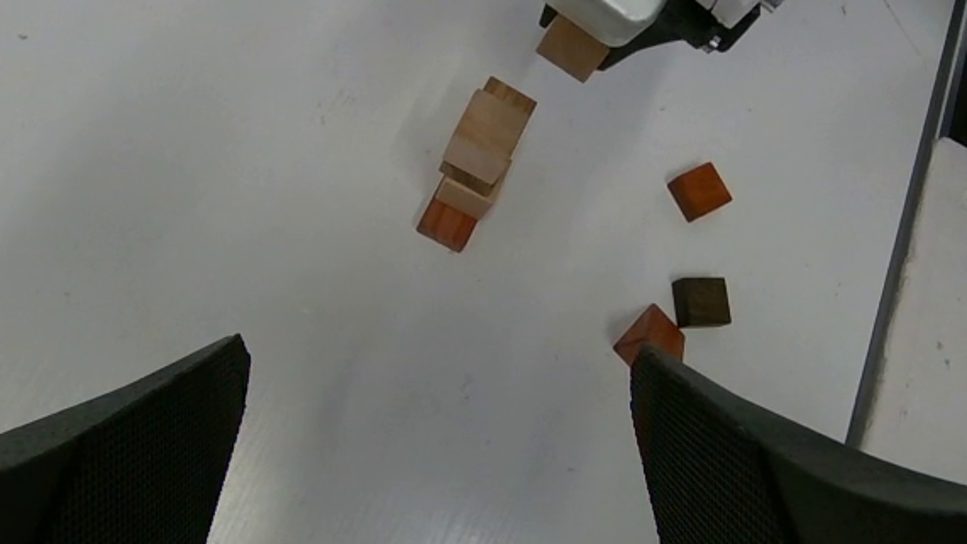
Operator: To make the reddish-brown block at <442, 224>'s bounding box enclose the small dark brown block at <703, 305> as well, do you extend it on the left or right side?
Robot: right
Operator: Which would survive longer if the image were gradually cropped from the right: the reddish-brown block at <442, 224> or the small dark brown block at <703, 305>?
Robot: the reddish-brown block
